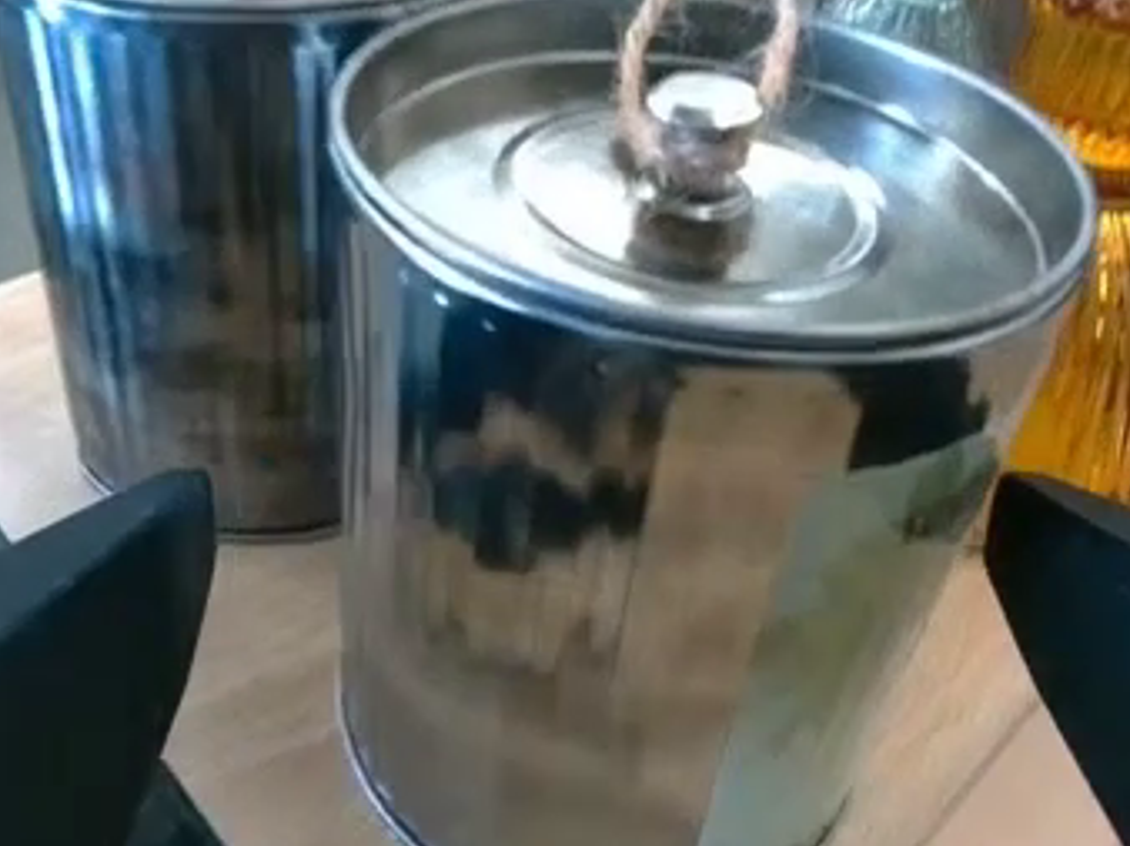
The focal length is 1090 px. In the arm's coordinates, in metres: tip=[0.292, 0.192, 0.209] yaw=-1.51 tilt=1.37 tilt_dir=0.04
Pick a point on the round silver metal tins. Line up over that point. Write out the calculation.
Round silver metal tins: at (703, 486)
Going straight down, the gripper lands at: (611, 518)
Error right in the picture ≈ 0.007 m
Error up in the picture ≈ -0.006 m (as if seen from straight overhead; perspective puts the point's pixel above the landing spot)
Picture right, in the arm's axes = (cos(yaw), sin(yaw)) = (cos(-1.51), sin(-1.51)) = (0.061, -0.998)
Picture up, in the arm's axes = (-sin(yaw), cos(yaw)) = (0.998, 0.061)
Move = error right * picture right + error up * picture up = 0.007 * (0.061, -0.998) + (-0.006) * (0.998, 0.061) = (-0.006, -0.007) m
Target = tip + move = (0.292, 0.192) + (-0.006, -0.007) = (0.286, 0.185) m
Distance to move = sqrt((-0.006)^2 + (-0.007)^2) = 0.009 m
Already lined up (within 0.02 m)? 0.009 < 0.02, so yes
